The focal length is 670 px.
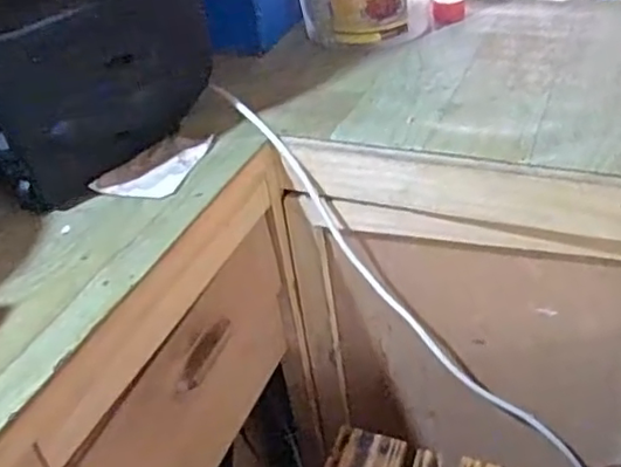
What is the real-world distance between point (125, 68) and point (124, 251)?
0.758ft

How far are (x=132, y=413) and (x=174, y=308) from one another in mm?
110

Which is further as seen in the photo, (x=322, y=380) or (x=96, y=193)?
(x=322, y=380)

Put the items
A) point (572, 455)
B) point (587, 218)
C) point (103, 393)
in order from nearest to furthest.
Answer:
point (103, 393) < point (587, 218) < point (572, 455)

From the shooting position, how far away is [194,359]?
2.548ft

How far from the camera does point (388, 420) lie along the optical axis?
112.9 centimetres

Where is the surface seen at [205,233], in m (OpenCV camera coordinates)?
(-0.117, -0.001, 0.762)

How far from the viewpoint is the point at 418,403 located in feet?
3.609

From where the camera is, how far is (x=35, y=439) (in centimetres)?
59.5

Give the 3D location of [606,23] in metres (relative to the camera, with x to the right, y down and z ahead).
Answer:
(0.471, -0.333, 1.026)

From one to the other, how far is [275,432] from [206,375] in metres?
0.367

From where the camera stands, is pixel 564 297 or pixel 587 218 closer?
pixel 587 218

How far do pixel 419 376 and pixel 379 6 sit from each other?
57.7 centimetres

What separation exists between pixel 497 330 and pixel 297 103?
0.424m

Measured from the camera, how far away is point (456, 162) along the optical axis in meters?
0.777

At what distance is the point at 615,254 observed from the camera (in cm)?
78.5

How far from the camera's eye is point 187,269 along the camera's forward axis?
0.741 metres

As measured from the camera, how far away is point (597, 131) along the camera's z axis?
78.1 centimetres

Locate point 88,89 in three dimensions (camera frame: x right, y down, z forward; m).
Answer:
(-0.254, -0.165, 0.777)

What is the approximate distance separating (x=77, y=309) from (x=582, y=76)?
2.283ft

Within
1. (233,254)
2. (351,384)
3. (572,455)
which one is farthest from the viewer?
(351,384)

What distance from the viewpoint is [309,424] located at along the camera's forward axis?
1169 mm

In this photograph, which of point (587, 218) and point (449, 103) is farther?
point (449, 103)
